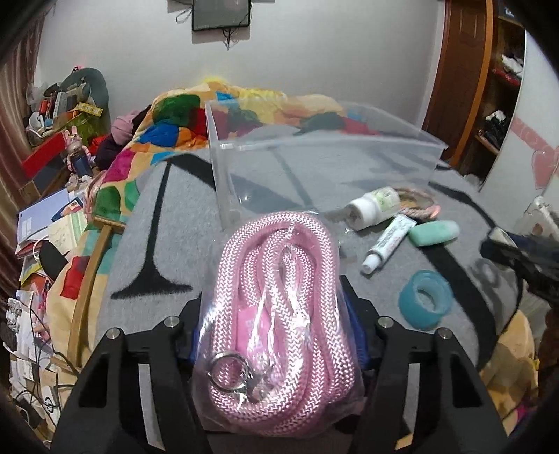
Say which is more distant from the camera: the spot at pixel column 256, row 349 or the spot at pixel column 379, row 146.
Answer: The spot at pixel column 379, row 146.
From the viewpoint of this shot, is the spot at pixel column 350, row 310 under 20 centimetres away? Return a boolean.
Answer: True
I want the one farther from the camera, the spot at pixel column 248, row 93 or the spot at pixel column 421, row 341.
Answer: The spot at pixel column 248, row 93.
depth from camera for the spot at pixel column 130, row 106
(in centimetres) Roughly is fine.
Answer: 118 centimetres.
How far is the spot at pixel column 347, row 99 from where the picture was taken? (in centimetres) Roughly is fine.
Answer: 164 centimetres.
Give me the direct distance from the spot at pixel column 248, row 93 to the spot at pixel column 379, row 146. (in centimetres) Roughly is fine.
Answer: 76 centimetres.
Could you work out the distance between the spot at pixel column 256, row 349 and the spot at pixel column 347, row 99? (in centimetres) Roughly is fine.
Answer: 206 centimetres.
